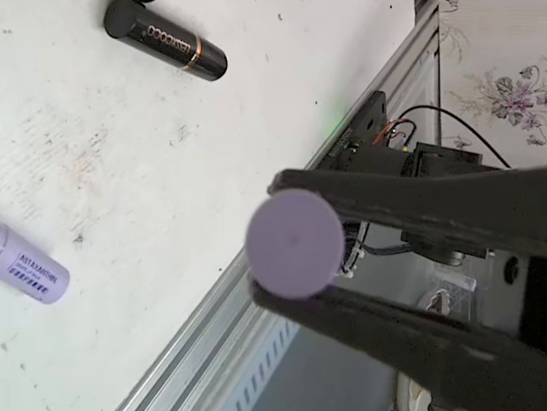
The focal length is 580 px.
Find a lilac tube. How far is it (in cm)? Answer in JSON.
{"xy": [293, 242], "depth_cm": 9.7}
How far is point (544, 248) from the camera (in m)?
0.116
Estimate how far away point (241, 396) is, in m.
0.432
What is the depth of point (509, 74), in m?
0.779
